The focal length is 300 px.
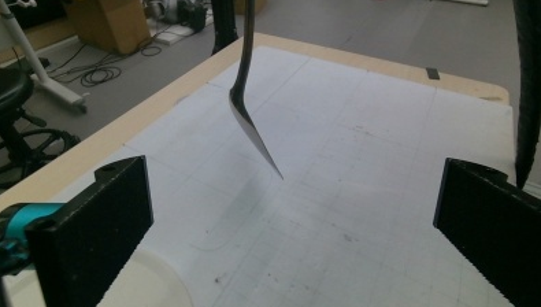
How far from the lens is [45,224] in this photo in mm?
56

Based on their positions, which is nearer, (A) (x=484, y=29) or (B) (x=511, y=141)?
(B) (x=511, y=141)

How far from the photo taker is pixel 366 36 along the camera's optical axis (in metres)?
2.260

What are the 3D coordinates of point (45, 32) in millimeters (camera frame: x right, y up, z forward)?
(-1714, 925, 2201)

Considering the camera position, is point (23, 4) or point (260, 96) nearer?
point (260, 96)

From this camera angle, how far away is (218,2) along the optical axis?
1371mm

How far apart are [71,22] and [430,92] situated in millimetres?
2572

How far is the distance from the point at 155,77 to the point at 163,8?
2.571 feet

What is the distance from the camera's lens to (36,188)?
39.0 cm

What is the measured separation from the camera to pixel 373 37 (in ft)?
7.365

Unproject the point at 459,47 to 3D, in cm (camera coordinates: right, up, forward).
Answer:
(133.3, 75.0, 211.3)

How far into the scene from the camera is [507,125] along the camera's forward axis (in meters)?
0.475

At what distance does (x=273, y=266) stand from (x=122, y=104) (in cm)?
162.1

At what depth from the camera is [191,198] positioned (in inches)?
14.57

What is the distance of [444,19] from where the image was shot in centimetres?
248.6

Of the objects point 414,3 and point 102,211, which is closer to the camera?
point 102,211

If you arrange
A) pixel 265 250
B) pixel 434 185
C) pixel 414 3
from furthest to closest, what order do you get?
pixel 414 3, pixel 434 185, pixel 265 250

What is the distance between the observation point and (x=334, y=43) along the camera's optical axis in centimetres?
217.1

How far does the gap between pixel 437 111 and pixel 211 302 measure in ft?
1.485

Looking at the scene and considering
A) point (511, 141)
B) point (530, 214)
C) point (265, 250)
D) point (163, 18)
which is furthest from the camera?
point (163, 18)

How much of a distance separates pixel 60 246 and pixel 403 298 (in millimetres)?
308

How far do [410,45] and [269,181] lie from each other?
2.164 m

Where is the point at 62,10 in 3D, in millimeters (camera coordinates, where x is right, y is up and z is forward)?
(-1627, 1119, 2256)
